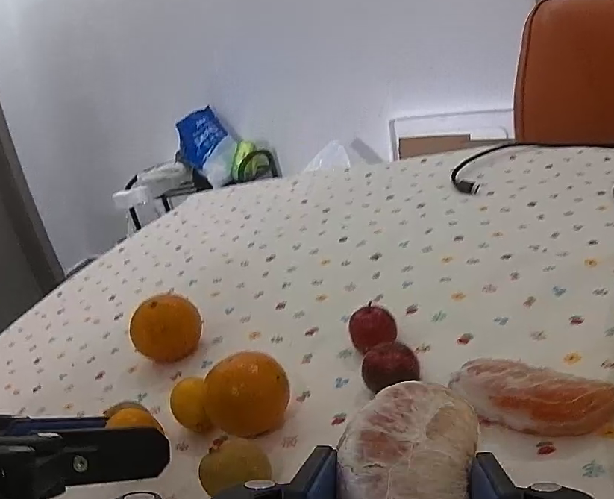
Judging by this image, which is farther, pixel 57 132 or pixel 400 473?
pixel 57 132

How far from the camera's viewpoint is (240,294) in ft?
1.255

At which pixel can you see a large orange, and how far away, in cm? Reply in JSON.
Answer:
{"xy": [247, 393], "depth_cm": 23.0}

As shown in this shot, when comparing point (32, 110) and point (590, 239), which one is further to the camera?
point (32, 110)

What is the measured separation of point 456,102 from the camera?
1.707m

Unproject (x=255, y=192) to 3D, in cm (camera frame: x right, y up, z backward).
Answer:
(-5.8, 6.4, -61.8)

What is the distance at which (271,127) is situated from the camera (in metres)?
2.043

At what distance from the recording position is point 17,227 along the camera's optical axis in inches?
103.72

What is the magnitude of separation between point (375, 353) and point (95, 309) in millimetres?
289

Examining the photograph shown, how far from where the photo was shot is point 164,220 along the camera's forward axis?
0.627 metres

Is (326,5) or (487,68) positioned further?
(326,5)

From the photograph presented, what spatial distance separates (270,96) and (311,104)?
0.164 m

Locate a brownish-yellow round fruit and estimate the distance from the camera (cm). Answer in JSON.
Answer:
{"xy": [233, 466], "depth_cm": 19.6}

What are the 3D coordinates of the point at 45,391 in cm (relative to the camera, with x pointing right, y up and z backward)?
(-18.1, -8.8, -34.0)

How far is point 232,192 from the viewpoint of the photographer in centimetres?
65.0

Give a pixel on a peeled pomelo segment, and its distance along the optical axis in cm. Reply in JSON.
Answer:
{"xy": [418, 492], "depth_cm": 10.7}

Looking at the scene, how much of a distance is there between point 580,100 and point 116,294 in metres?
0.501

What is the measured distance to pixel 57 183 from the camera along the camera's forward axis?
8.908 ft

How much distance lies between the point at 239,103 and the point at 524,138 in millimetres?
1662

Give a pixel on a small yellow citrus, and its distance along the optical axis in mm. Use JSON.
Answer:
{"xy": [189, 404], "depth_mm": 248}

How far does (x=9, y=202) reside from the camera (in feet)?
8.485
